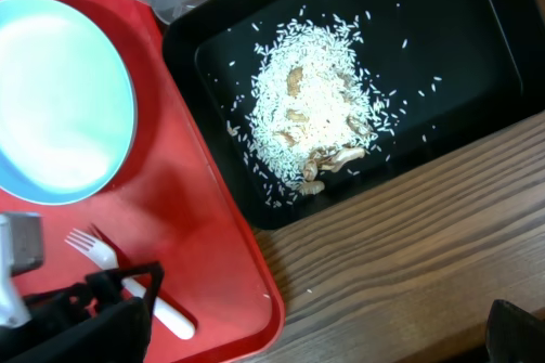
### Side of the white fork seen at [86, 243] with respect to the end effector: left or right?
left

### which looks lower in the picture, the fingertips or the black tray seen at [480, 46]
the fingertips

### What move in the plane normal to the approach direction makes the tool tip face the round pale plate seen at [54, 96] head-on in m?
left: 0.251 / up: 0.011

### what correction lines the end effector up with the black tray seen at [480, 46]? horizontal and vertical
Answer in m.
right: 0.133 / up: 0.057

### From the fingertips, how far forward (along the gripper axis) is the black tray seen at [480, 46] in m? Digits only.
0.240

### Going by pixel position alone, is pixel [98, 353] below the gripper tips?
yes

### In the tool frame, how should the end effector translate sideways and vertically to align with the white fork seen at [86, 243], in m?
left: 0.237 / down: 0.129

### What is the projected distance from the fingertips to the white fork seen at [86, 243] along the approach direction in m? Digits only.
0.226

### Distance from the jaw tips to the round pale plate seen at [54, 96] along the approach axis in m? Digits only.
0.262

